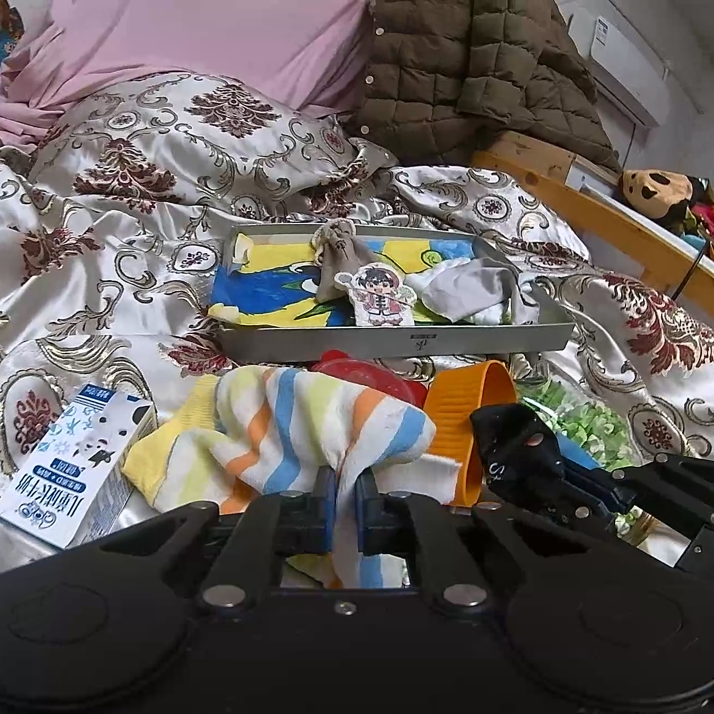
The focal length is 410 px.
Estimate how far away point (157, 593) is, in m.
0.055
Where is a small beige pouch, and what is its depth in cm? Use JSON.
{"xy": [337, 255], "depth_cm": 46.1}
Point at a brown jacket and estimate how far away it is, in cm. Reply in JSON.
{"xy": [472, 72], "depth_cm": 67.9}
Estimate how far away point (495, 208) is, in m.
0.649
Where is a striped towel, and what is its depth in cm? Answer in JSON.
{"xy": [297, 429], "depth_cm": 16.1}
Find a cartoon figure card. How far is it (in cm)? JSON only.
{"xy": [380, 296], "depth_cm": 39.1}
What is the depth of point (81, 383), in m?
0.241
